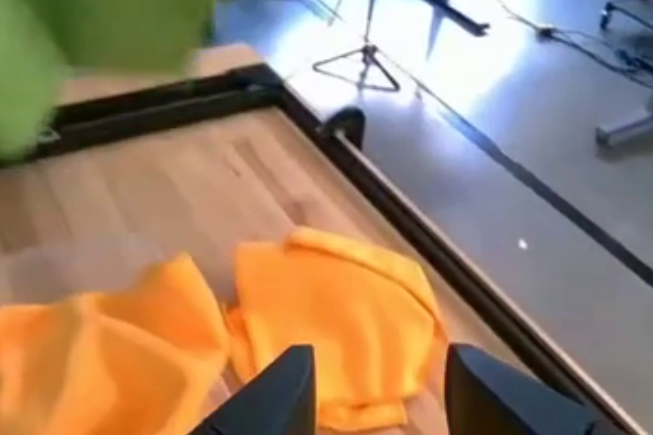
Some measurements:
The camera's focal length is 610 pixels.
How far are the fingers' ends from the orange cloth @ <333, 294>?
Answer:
419 millimeters
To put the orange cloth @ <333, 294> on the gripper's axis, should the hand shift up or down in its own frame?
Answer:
down
